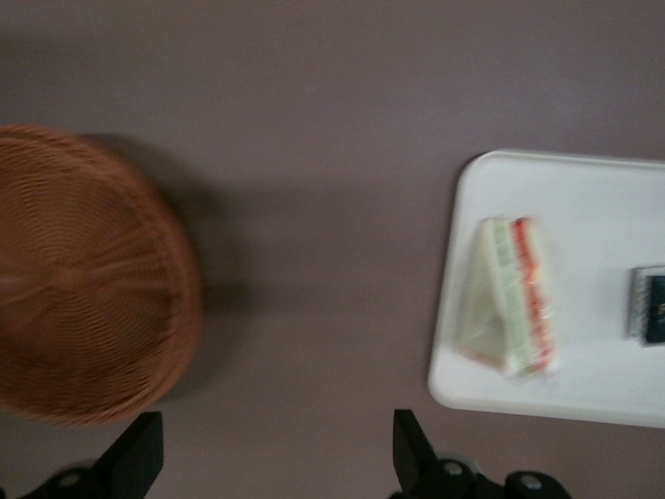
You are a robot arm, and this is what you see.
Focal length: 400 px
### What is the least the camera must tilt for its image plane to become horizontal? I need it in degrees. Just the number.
14

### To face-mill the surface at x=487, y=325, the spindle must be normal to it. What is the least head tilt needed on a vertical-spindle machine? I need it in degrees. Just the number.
0

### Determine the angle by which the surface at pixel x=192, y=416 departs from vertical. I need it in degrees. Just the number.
90

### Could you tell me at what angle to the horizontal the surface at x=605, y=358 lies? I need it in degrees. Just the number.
0

